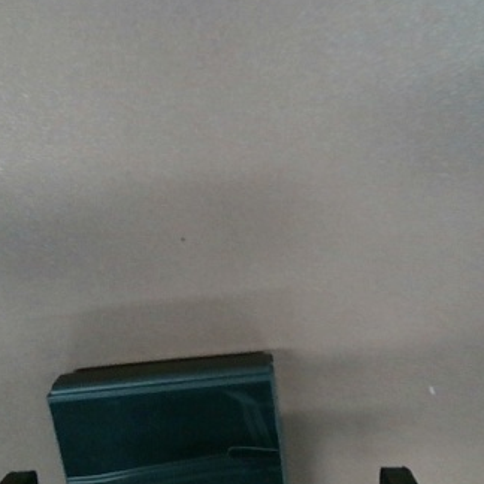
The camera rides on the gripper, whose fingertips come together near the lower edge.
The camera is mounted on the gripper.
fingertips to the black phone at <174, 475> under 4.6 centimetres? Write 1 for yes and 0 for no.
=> 1
